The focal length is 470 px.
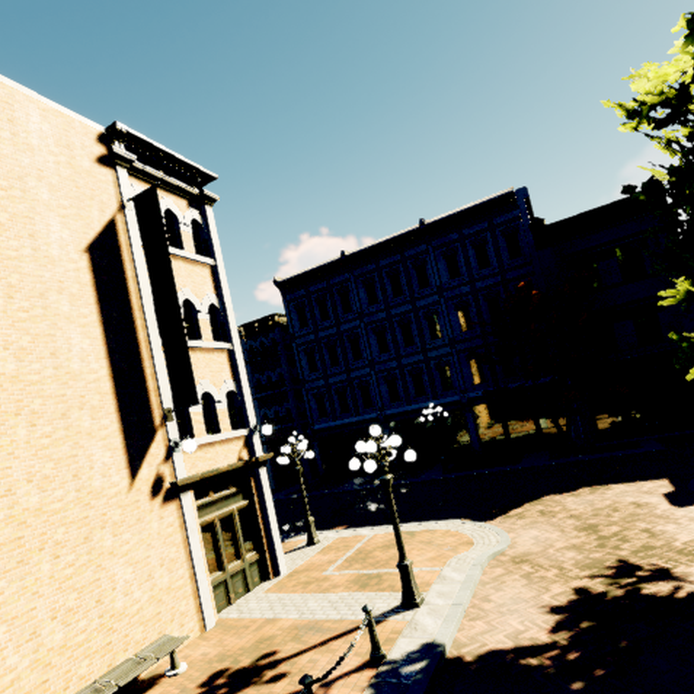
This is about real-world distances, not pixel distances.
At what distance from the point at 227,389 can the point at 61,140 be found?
6.73 meters

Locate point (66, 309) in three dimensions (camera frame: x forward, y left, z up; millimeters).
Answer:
(9056, 5524, 713)

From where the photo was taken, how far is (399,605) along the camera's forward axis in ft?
29.7

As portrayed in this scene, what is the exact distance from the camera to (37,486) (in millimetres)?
7573

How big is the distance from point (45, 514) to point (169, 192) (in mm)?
8834

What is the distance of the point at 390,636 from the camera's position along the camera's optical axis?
312 inches

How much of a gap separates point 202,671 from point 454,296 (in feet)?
72.6

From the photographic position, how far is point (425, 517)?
1621 centimetres

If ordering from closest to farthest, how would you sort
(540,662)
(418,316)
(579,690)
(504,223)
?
(579,690) → (540,662) → (504,223) → (418,316)

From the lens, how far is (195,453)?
11.1m

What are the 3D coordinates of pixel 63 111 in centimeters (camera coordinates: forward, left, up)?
(1049, 621, 509)

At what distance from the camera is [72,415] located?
27.9ft

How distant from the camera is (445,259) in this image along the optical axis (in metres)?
26.9

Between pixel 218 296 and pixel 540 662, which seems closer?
pixel 540 662

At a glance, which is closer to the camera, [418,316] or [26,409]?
[26,409]

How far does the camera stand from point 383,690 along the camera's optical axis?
6.35 metres

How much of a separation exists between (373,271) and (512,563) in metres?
20.6

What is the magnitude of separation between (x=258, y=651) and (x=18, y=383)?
6.56 m

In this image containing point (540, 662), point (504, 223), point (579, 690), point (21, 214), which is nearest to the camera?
point (579, 690)

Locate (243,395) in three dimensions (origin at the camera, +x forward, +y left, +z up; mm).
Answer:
(13159, 2973, -1417)

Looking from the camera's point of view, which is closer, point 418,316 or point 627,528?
point 627,528

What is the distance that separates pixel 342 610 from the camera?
937 cm

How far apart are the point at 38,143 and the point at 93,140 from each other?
1.53m
